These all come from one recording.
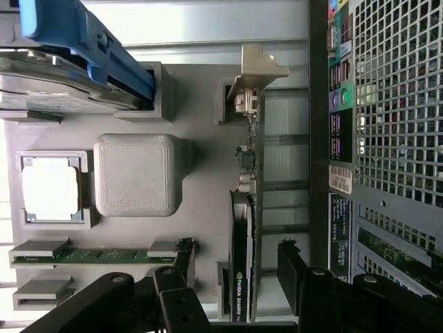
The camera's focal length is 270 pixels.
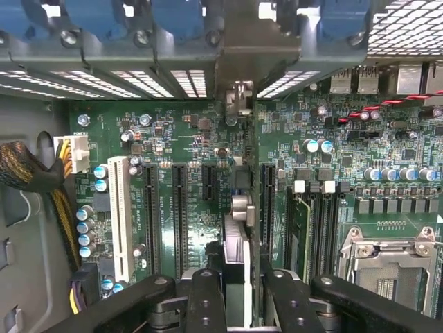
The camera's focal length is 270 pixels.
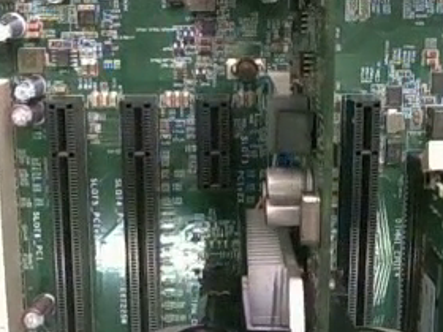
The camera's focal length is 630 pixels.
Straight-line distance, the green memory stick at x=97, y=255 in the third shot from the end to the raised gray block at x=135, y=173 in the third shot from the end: 16.6 cm.
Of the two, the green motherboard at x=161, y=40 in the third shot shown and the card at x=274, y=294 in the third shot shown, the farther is the green motherboard.
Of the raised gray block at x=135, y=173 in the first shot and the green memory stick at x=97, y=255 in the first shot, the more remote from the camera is the green memory stick.
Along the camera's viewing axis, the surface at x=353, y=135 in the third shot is 16.9 cm out.
